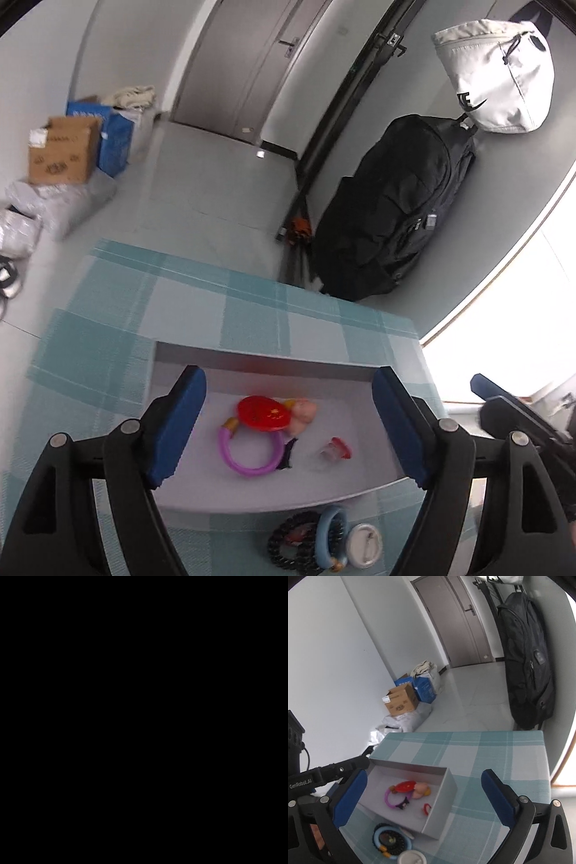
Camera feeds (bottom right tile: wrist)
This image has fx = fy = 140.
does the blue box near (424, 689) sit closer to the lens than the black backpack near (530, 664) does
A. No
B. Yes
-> A.
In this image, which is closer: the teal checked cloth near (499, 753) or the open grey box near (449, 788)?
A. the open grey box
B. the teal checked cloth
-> A.
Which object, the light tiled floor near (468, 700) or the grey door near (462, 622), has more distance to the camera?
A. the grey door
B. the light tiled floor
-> A.
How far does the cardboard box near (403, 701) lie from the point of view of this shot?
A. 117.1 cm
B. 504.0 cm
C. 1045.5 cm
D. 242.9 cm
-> A.
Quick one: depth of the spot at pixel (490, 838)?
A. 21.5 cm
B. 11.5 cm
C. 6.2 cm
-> B.
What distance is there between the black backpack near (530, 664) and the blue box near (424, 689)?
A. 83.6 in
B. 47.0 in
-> B.
